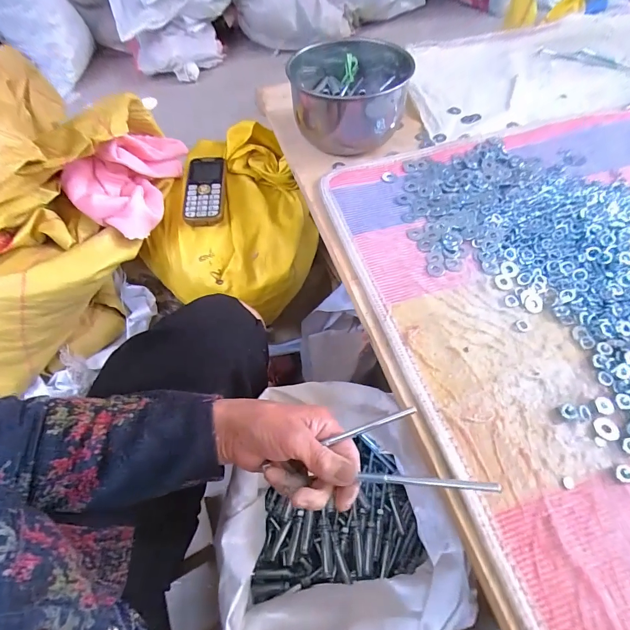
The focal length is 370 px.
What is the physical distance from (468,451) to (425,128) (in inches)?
19.11

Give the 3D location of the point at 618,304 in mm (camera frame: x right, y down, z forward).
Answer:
(297, -10, 361)

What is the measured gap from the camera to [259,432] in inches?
11.86

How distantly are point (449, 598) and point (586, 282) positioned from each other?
0.336m

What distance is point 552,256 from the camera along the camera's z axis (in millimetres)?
403

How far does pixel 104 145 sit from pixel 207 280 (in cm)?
20.8

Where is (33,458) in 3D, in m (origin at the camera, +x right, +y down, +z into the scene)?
(-0.240, 0.123, 0.315)

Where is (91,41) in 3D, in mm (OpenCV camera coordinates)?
(-854, -1047, 1409)

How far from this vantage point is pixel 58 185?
1.633ft

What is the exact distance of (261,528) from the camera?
395 mm

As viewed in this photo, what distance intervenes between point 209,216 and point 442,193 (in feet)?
1.045

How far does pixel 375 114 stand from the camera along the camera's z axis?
19.32 inches

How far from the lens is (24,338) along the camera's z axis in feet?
1.620

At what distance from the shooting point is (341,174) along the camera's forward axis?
1.625 ft

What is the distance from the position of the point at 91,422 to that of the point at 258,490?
0.193 metres

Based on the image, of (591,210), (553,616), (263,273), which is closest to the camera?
(553,616)

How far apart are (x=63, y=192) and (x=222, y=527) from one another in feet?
1.556

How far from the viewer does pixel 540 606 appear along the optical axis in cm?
25.0

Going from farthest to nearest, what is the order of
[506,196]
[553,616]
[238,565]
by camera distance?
1. [506,196]
2. [238,565]
3. [553,616]

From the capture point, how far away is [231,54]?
63.16 inches

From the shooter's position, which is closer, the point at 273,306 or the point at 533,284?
the point at 533,284

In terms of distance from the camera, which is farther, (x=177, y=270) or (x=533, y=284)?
(x=177, y=270)

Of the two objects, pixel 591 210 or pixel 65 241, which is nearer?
pixel 591 210
